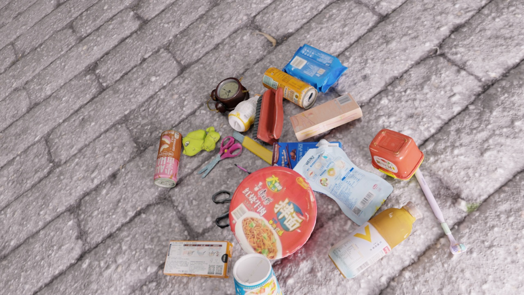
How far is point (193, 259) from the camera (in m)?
0.823
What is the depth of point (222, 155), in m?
0.953
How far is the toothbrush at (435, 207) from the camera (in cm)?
72.8
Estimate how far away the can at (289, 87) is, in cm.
96.0
